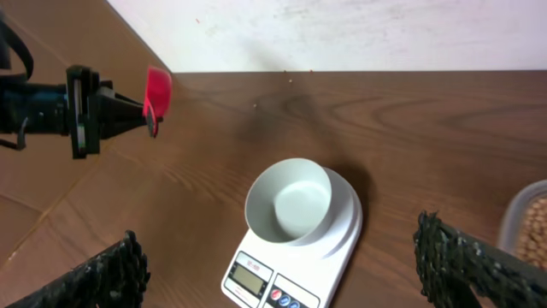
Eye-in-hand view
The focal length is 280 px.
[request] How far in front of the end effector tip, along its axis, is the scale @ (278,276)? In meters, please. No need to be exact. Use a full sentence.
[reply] The approach depth from the fingertips to the scale @ (278,276) is about 0.19 m.
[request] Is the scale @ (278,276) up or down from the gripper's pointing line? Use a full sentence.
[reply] In gripper coordinates, pointing straight at the scale @ (278,276) requires the gripper to move down.
